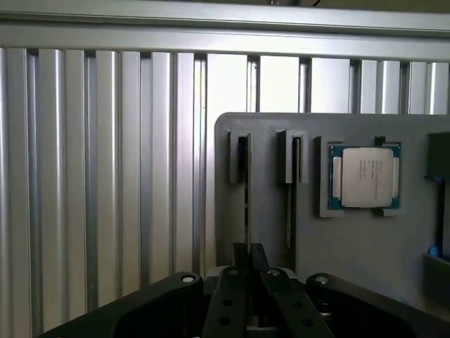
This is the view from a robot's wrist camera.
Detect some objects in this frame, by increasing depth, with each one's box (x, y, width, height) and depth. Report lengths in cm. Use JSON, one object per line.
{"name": "silver CPU processor", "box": [333, 147, 66, 61], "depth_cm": 19.4}
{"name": "gray plastic tray", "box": [215, 113, 235, 199], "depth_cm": 21.0}

